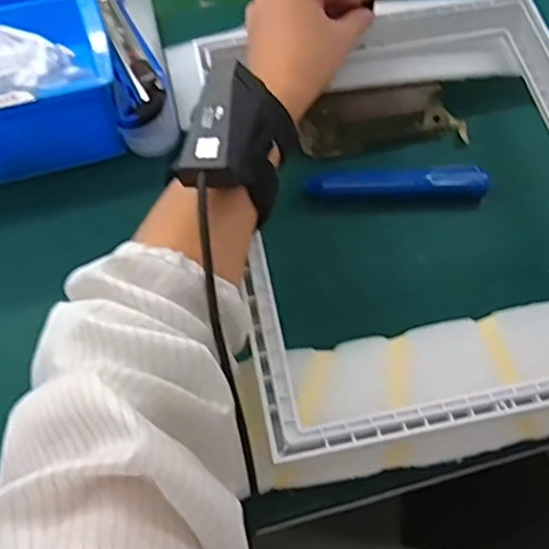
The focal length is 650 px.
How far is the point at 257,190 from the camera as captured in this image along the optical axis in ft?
1.244

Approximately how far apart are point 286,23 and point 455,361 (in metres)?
0.250

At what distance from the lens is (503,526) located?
2.512 ft

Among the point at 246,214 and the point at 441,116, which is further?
the point at 441,116

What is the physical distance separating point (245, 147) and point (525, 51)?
288mm

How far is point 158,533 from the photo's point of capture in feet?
0.861

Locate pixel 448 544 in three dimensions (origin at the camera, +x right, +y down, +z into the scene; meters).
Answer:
(0.216, 0.333, 0.798)

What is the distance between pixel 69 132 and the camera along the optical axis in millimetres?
479

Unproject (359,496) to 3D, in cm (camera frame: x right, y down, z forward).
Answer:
(5.5, 14.2, 41.6)

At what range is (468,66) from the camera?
20.80 inches

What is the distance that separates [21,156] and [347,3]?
266mm

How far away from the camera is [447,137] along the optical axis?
0.538m

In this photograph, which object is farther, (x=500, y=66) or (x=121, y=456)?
(x=500, y=66)

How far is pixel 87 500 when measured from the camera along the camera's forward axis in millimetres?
269

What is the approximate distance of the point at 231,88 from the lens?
0.344 m

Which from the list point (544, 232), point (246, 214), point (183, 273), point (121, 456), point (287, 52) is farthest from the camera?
point (544, 232)

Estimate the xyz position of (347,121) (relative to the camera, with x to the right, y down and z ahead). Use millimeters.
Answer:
(59, -123, 517)

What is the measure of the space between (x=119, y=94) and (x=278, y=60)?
0.465 feet

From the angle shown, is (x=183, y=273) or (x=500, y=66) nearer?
(x=183, y=273)

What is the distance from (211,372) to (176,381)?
0.055ft

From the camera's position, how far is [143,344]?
299 mm

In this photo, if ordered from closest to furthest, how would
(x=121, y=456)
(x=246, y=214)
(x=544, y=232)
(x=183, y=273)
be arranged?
1. (x=121, y=456)
2. (x=183, y=273)
3. (x=246, y=214)
4. (x=544, y=232)

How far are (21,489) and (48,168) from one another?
0.298 meters
